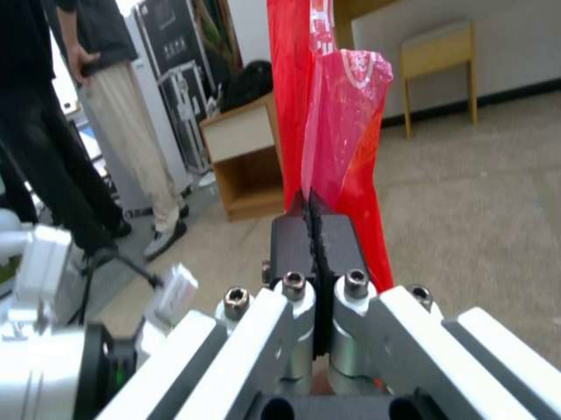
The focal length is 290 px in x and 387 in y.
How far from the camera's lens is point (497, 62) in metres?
1.572

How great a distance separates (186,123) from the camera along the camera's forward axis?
2.249m

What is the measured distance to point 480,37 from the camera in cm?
157.4

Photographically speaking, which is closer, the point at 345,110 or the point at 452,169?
the point at 345,110

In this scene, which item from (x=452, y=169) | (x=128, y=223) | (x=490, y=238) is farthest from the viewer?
(x=128, y=223)

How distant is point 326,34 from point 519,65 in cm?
195.7

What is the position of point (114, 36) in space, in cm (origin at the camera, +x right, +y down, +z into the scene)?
(-77.4, -61.7, 132.3)

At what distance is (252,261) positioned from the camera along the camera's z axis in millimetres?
1181

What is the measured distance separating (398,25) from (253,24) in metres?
0.966

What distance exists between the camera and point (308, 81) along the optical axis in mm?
133

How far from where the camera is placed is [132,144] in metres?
1.385

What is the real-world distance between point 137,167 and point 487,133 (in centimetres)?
173.1

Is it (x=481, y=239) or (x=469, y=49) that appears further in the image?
(x=469, y=49)

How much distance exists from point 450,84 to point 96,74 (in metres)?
1.895

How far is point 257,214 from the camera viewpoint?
1494 mm

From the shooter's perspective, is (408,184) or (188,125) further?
(188,125)

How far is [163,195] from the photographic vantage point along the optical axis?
152.3cm

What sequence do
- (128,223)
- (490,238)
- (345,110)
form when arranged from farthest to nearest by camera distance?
1. (128,223)
2. (490,238)
3. (345,110)

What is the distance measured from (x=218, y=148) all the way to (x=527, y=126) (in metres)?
1.431

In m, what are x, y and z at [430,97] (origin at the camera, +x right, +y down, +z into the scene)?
(0.930, -0.536, 1.766)

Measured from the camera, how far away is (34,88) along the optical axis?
1337mm

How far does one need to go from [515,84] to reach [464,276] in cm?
129.5

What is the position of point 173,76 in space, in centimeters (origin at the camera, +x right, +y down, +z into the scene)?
(-81.5, -77.6, 216.5)
